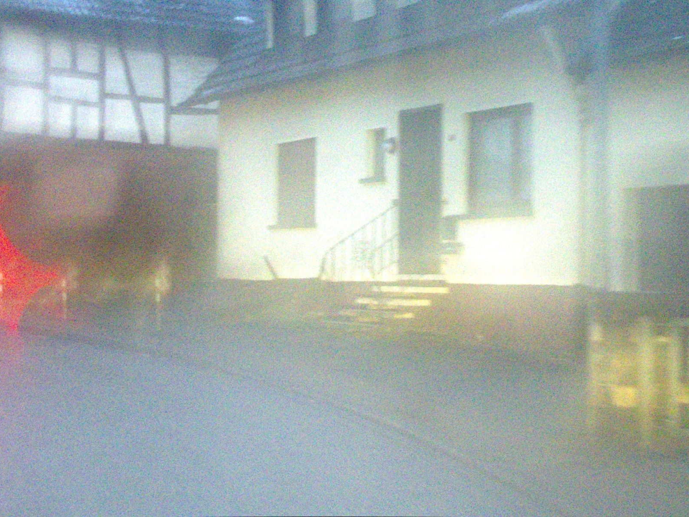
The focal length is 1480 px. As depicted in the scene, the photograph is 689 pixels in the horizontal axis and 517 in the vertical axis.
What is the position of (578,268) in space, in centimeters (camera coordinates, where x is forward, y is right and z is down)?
(1720, 272, 12)

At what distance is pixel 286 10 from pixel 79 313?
6.20 meters

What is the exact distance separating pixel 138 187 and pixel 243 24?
390 cm

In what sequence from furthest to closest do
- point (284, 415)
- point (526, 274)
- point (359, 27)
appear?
point (359, 27) > point (526, 274) > point (284, 415)

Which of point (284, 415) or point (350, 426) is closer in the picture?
point (350, 426)

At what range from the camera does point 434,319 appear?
19.5 metres

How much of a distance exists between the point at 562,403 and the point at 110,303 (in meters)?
15.1

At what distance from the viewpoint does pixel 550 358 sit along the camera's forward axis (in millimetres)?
17497

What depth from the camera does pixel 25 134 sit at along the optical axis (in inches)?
1012

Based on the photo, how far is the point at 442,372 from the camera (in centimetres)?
1563

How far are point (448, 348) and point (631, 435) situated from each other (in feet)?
26.6

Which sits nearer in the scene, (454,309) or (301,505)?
(301,505)

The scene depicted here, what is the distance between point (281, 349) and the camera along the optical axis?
17664mm

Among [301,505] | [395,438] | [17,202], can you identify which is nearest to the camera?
[301,505]

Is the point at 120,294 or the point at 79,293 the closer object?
the point at 79,293

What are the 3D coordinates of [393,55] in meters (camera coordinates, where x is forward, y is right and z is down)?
(20.25, 0.67, -2.77)

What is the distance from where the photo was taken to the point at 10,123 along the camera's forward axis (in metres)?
25.8

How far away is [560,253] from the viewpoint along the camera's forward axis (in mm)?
17461

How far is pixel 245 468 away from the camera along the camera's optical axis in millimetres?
9609

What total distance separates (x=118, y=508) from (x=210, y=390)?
5.49 m

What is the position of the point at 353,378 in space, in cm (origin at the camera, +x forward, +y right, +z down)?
(1519, 9, 122)

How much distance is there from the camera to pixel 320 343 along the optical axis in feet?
58.0

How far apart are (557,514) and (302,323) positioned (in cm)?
1416
